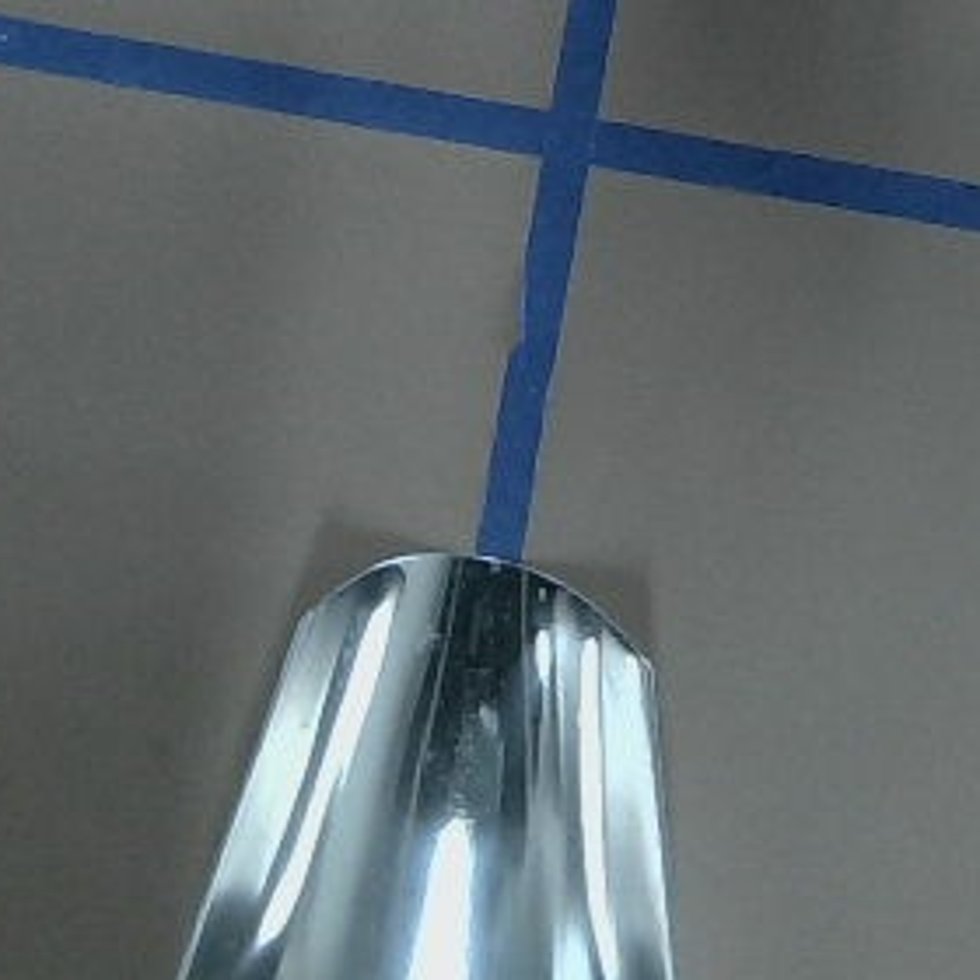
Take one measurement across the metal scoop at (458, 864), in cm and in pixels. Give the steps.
Actual size ≈ 8.7 cm
Endpoints: (218, 864), (663, 864)
Size in the image = 663 − 218 = 445 px
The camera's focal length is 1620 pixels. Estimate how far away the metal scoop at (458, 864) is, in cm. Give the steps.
Distance = focal length × actual size / size in the image = 1620 × 8.7 / 445 = 31.7 cm
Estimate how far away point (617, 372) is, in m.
0.339
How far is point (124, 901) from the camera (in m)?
0.332
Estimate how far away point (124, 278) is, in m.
0.334
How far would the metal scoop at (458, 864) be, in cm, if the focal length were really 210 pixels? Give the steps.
Distance = focal length × actual size / size in the image = 210 × 8.7 / 445 = 4.1 cm
